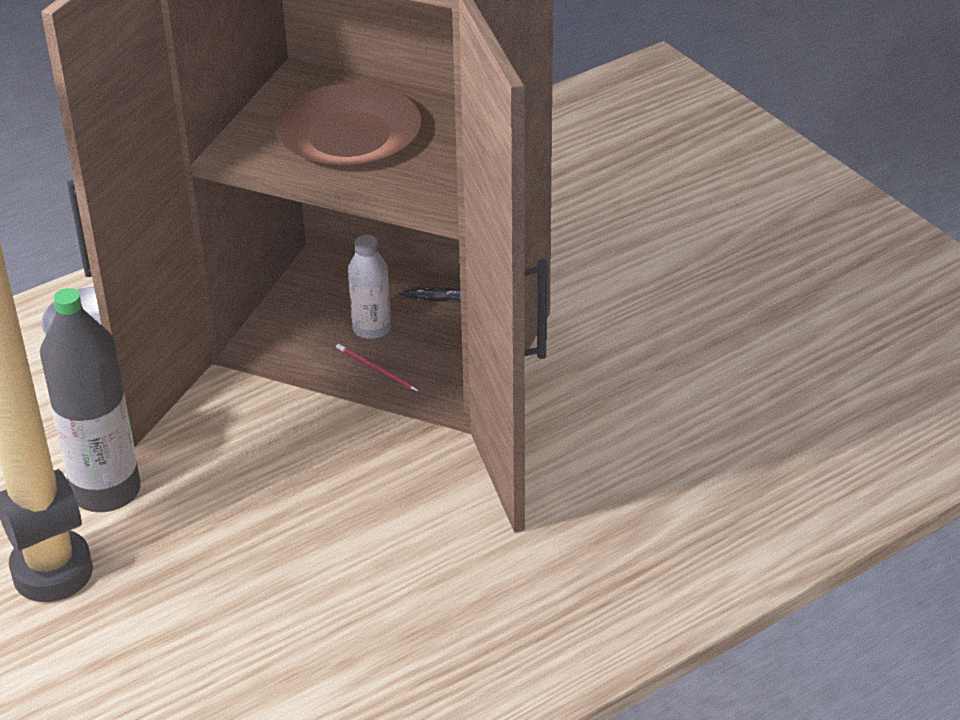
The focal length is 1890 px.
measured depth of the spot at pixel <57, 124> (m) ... 4.4
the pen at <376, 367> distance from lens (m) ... 2.5
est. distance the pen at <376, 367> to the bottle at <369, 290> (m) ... 0.1
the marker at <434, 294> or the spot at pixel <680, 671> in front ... spot at pixel <680, 671>
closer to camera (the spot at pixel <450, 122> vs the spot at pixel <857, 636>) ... spot at pixel <450, 122>
